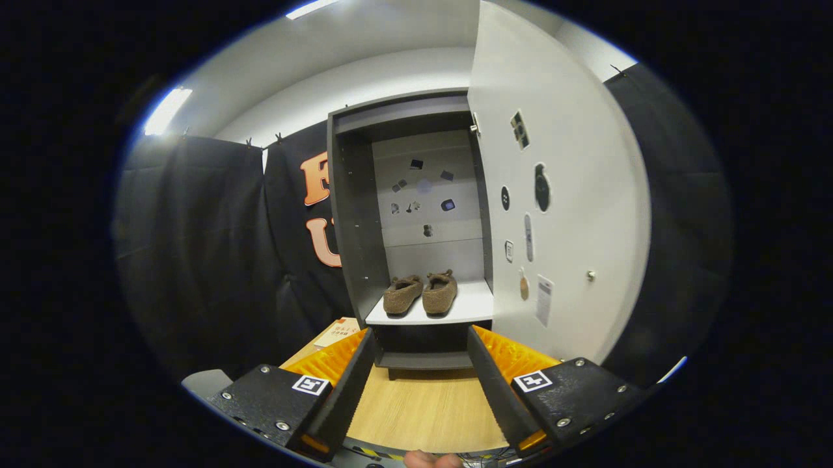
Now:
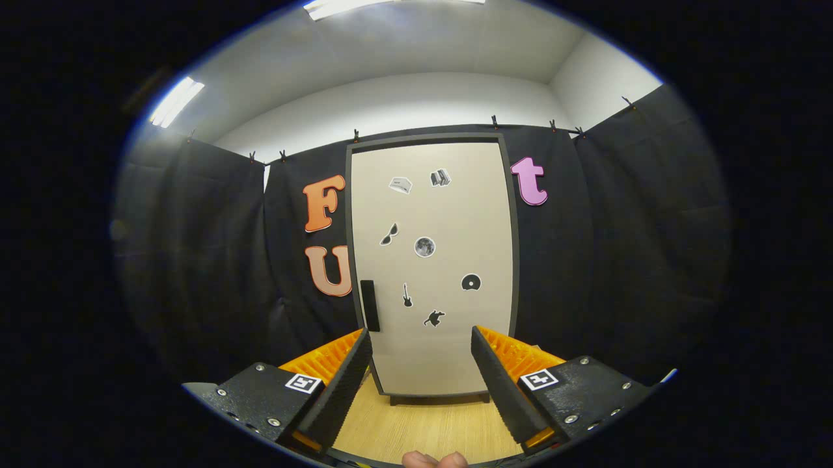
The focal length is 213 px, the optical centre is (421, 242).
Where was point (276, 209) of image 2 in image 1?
[276, 188]
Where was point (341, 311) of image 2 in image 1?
[345, 283]
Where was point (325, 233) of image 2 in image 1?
[323, 204]
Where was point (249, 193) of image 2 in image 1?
[248, 177]
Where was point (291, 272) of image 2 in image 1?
[295, 247]
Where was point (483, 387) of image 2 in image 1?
hidden
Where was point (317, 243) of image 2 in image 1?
[317, 215]
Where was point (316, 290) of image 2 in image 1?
[319, 262]
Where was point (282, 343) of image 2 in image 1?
[289, 319]
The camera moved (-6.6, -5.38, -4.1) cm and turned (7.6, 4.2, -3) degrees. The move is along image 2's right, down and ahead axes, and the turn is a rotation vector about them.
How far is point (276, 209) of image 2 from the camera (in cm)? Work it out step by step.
Match in image 1: (276, 188)
Lens distortion: too large to triangulate
Depth by eye: about 104.1 cm
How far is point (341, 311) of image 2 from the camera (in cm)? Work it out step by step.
Match in image 1: (345, 283)
Lens distortion: too large to triangulate
Depth by eye: about 100.2 cm
